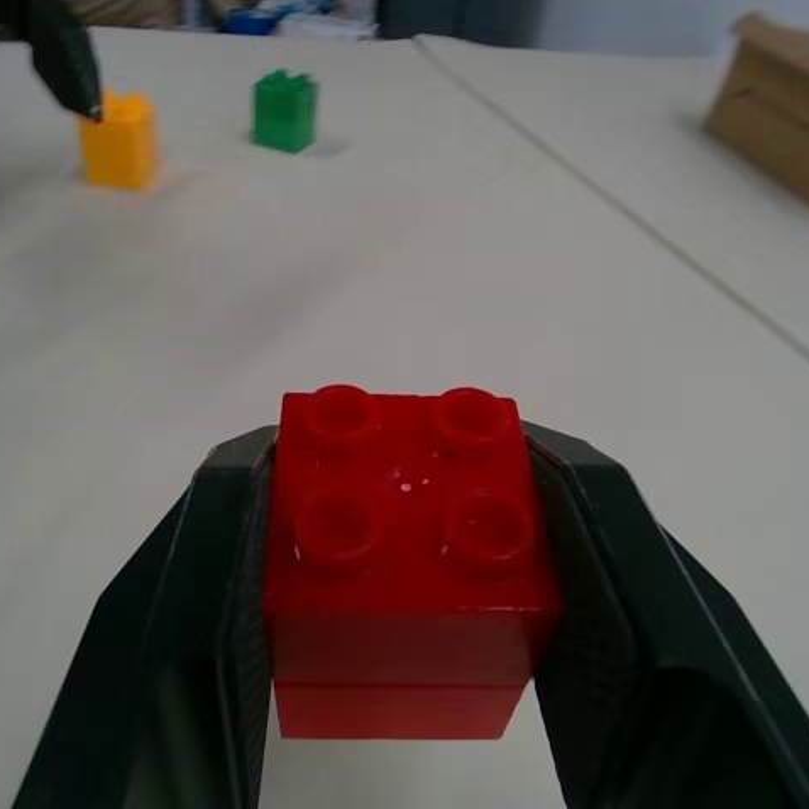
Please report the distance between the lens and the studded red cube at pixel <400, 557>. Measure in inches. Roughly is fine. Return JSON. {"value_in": 3}
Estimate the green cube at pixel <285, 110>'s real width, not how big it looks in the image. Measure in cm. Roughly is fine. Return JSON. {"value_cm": 4}
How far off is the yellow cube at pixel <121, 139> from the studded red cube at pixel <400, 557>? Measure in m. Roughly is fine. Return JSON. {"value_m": 0.32}
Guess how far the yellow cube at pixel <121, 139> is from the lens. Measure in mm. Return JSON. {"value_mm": 335}
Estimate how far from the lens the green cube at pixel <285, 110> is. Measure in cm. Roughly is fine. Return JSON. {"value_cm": 41}
